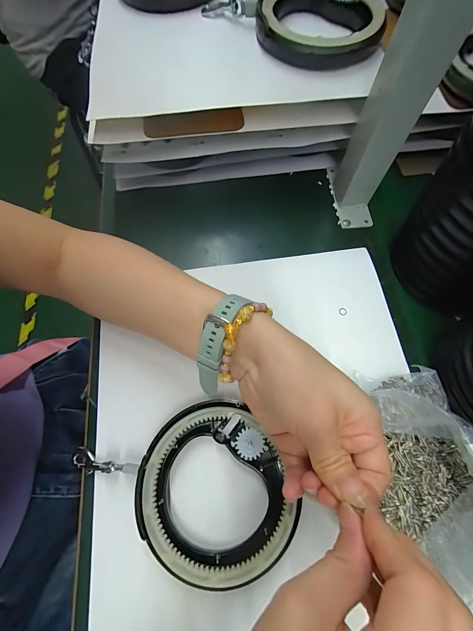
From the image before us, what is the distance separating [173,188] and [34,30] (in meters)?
0.767

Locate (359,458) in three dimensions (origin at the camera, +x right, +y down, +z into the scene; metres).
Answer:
(0.072, 0.084, 0.166)

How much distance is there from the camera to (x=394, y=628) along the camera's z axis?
95mm

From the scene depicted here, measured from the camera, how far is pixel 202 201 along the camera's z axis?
405 millimetres

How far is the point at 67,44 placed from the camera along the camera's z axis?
0.685 m

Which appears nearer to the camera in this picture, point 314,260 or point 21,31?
point 314,260

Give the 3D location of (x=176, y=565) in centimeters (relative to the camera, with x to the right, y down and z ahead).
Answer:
(-4.5, 18.6, 21.2)

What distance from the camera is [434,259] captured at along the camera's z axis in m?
0.290

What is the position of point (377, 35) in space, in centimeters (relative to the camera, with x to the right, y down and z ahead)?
(13.8, -27.3, 27.1)

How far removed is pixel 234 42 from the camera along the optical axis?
1.137 feet

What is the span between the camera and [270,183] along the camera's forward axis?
383mm

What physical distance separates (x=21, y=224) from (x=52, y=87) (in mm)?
943

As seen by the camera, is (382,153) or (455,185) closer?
(455,185)

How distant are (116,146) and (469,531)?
46.5 cm

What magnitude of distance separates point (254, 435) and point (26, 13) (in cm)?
107.8

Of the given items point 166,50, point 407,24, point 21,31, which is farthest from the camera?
point 21,31

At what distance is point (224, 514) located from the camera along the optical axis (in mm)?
243

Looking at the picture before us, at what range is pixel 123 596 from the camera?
0.239 metres

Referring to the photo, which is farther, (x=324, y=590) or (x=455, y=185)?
(x=455, y=185)

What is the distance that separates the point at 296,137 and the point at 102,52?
465mm

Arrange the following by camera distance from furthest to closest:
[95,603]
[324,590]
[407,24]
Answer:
[95,603]
[407,24]
[324,590]

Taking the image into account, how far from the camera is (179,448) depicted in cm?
24.6

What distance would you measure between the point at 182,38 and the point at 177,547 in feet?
1.813
